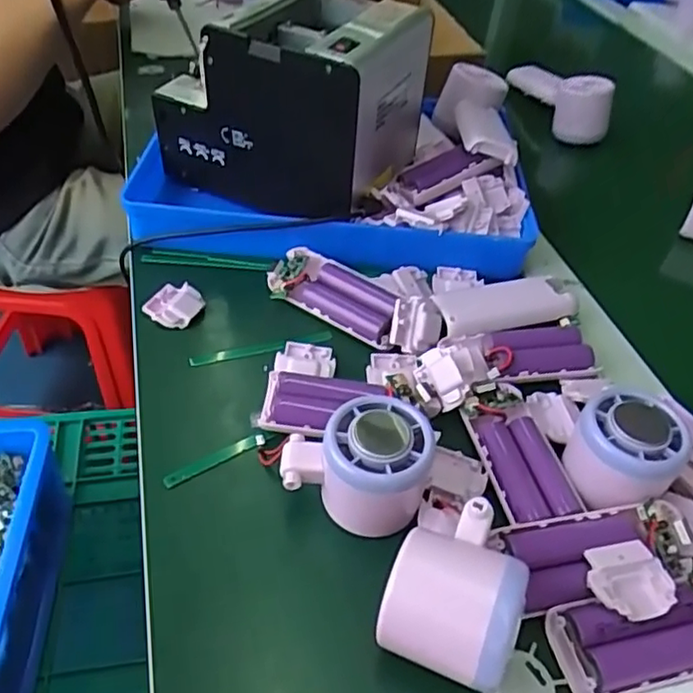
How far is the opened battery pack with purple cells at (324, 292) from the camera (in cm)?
46.3
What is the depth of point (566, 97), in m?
0.680
